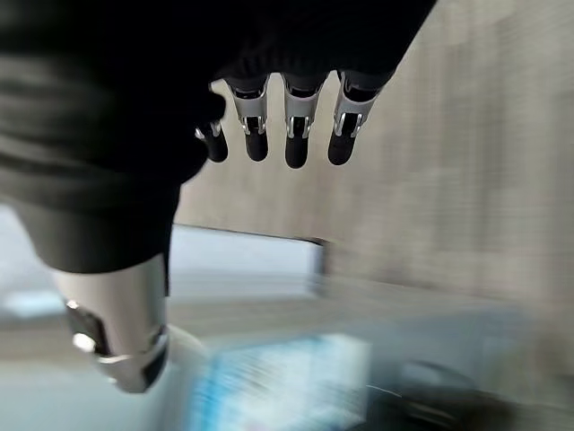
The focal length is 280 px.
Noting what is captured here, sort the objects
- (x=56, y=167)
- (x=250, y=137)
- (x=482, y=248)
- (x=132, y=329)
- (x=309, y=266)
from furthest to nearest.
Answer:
(x=309, y=266)
(x=482, y=248)
(x=250, y=137)
(x=132, y=329)
(x=56, y=167)

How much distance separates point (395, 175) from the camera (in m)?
0.80

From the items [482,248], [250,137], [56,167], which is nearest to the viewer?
[56,167]

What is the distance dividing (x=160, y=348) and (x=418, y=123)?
85.0cm

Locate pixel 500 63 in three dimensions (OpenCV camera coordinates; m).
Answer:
(0.493, -0.359, 0.609)

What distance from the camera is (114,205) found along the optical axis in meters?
0.05

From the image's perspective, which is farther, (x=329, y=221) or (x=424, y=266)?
(x=329, y=221)

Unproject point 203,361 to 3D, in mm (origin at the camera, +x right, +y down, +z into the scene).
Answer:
(-41, 78, 168)

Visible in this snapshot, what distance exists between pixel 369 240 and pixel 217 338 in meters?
0.74

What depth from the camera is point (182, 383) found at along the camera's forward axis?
0.16m

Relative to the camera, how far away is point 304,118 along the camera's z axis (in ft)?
0.45

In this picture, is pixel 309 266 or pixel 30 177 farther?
pixel 309 266

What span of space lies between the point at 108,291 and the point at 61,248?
0.045 feet

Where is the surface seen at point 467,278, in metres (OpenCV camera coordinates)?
(0.433, 0.111, 0.630)

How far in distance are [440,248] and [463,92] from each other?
0.37m

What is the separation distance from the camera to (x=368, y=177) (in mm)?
877

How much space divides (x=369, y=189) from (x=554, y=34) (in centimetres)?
49.3

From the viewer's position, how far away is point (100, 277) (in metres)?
0.06

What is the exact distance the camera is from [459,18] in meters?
0.69

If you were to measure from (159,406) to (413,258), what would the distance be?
2.366 ft

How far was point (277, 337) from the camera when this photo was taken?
7.87 inches

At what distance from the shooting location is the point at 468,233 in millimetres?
636

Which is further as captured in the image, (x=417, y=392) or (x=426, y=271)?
(x=426, y=271)
